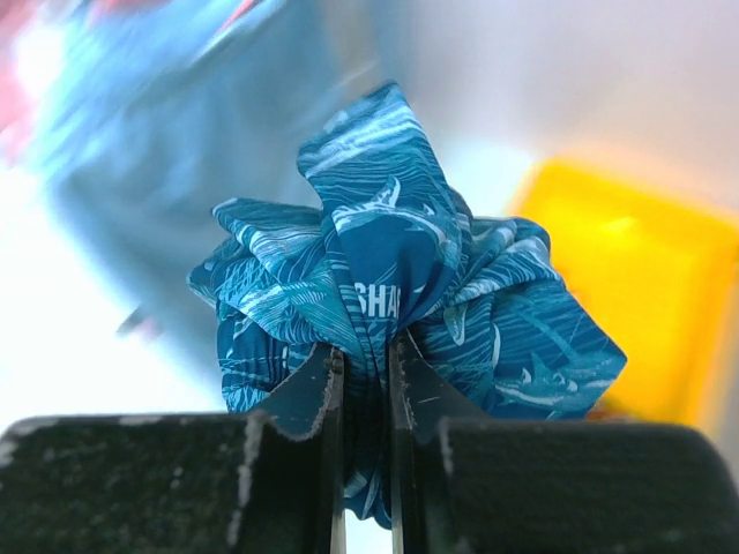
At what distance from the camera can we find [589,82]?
0.489 metres

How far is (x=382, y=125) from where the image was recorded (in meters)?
0.153

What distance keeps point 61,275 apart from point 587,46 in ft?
2.388

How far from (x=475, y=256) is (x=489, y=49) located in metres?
0.459

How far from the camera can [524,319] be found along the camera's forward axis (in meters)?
0.147

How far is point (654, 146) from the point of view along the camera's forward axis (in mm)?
517

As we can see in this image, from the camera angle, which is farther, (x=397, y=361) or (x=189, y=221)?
(x=189, y=221)

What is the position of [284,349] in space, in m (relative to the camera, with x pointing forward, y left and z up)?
(0.147, 0.029, -0.023)

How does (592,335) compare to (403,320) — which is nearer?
(403,320)

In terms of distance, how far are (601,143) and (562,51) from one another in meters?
0.134

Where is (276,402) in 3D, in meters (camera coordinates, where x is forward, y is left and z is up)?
(0.083, 0.018, -0.023)

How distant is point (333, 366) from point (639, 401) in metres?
0.489

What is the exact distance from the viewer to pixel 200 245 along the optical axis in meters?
0.322

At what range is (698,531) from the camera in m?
0.029

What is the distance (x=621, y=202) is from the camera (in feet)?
1.787

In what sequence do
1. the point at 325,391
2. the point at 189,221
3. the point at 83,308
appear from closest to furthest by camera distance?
the point at 325,391 → the point at 189,221 → the point at 83,308

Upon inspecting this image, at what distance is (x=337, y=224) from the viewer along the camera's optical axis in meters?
0.124
